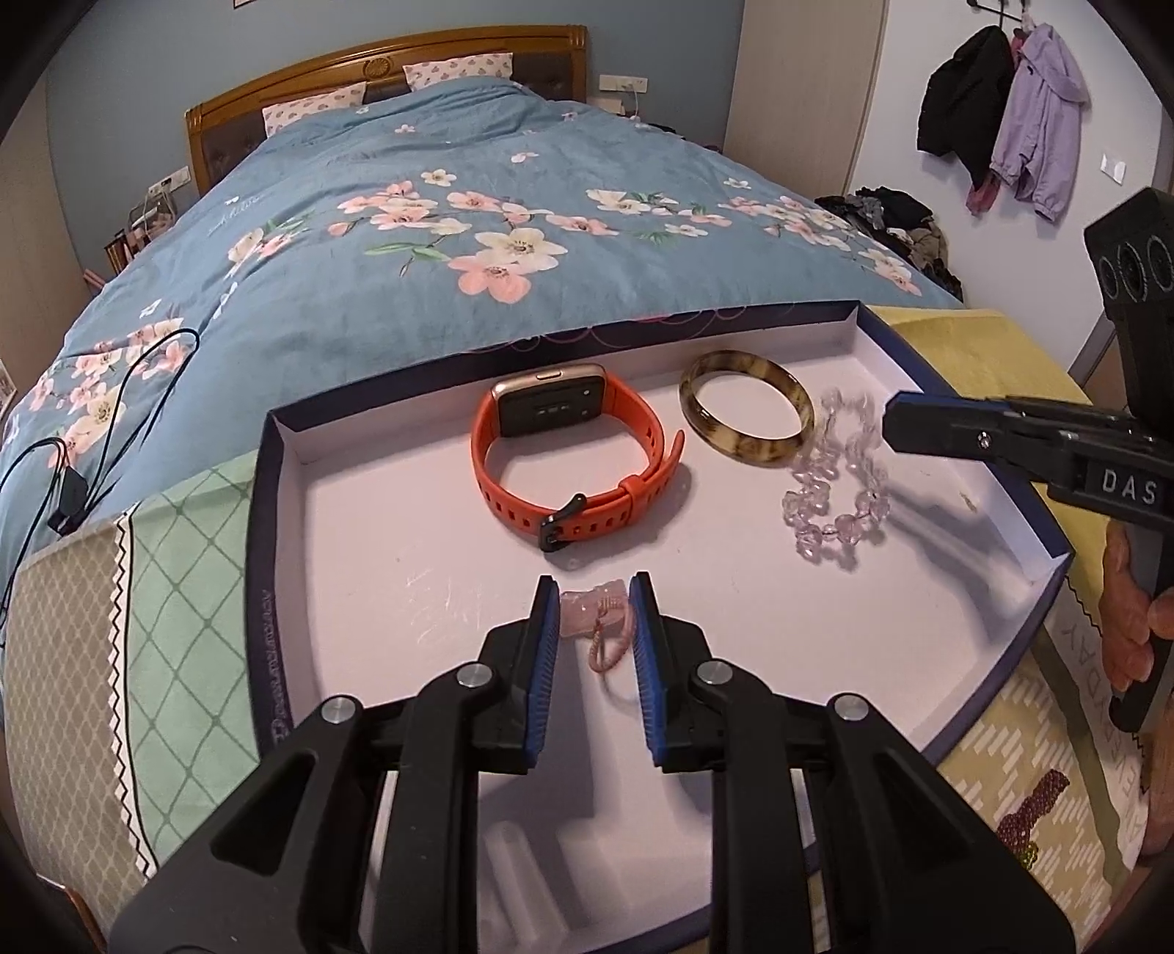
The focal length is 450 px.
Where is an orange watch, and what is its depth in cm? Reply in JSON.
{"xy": [569, 395], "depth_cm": 16.3}
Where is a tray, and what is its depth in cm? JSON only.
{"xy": [381, 571], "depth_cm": 13.4}
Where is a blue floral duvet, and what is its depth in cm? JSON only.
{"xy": [462, 213], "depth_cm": 46.2}
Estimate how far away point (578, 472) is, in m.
0.164
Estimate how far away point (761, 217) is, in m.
0.636
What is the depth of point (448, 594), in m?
0.132
